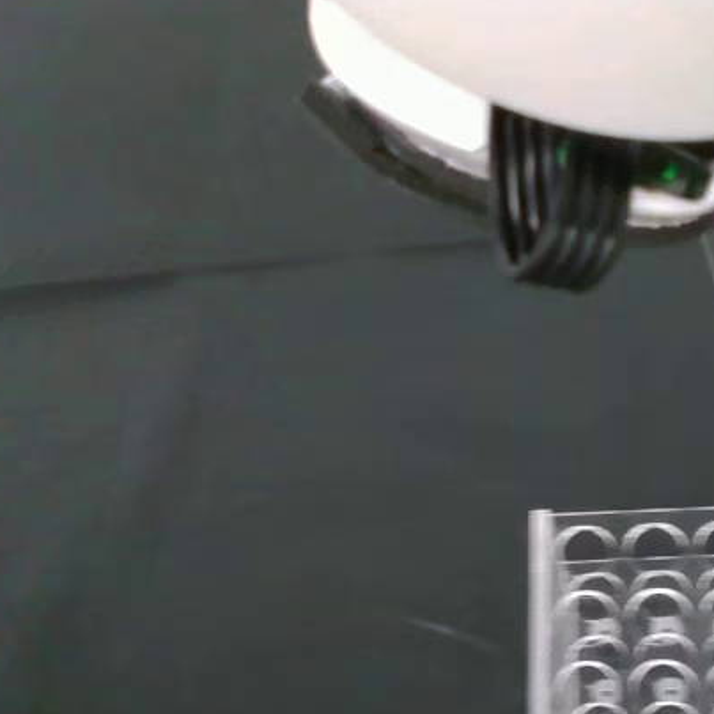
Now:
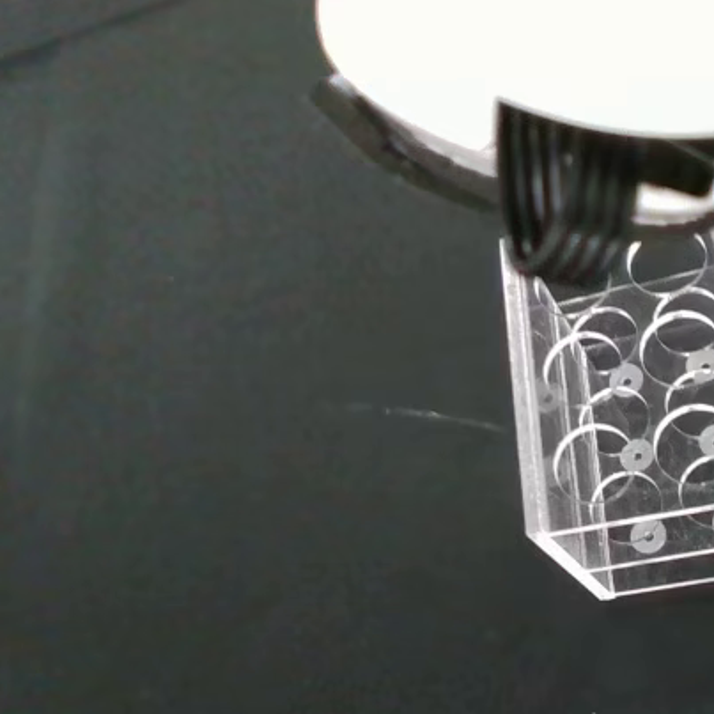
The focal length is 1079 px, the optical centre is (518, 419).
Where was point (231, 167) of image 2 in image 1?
[315, 406]
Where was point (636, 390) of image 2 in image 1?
[615, 639]
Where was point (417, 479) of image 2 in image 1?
[428, 682]
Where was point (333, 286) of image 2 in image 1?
[383, 514]
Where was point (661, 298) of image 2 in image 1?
[644, 574]
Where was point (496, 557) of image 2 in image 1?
out of view
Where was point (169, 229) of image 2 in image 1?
[255, 445]
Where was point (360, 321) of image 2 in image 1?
[401, 546]
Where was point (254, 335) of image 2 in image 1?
[311, 542]
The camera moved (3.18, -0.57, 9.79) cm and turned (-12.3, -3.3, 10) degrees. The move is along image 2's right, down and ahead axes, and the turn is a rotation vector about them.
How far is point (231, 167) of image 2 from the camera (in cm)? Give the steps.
Same point in image 1: (315, 406)
Lens distortion: small
With the camera's turn undone = (315, 406) rotated by (12.3, 3.3, -10) degrees = (355, 203)
Parallax in x = 355 - 231 = 124 px
Pixels from centre = 355 - 518 = -163 px
Depth = (focal length * move right - pixels from centre * move ahead) / parallax = (1079 * 3.18 - (-163) * 9.79) / 124 = (3431.22 - (-1595.77)) / 124 = 5026.99 / 124 = 40.5 cm
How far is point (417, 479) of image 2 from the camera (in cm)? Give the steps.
Same point in image 1: (428, 682)
Lens distortion: small
With the camera's turn undone = (428, 682) rotated by (12.3, 3.3, -10) degrees = (518, 452)
Parallax in x = 518 - 417 = 101 px
Pixels from centre = 518 - 518 = 0 px
Depth = (focal length * move right - pixels from centre * move ahead) / parallax = (1079 * 3.18 - 0 * 9.79) / 101 = (3431.22 - 0) / 101 = 3431.22 / 101 = 34.0 cm
